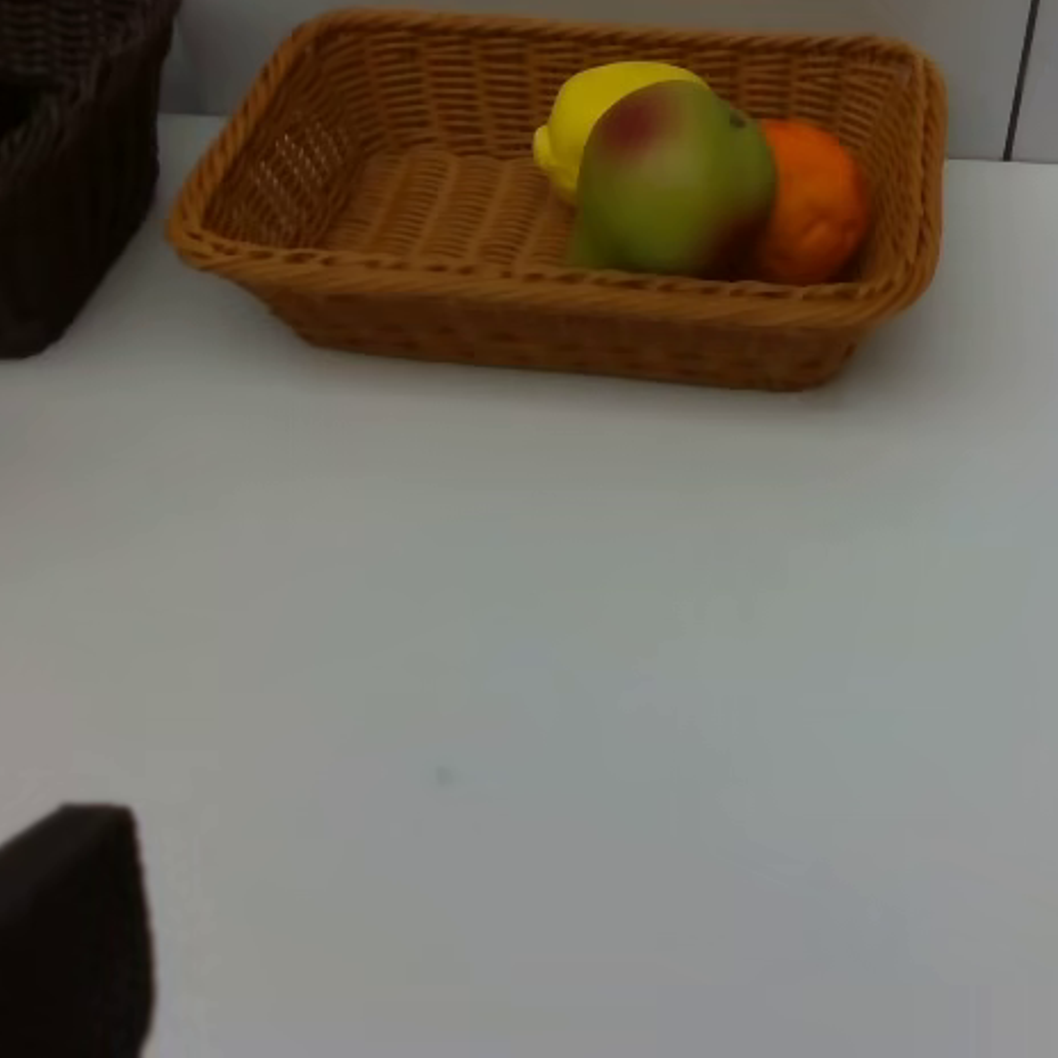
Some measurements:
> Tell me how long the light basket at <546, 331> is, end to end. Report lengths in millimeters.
303 millimeters end to end.
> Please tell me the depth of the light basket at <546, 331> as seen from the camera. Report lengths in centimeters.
The depth is 55.4 centimeters.
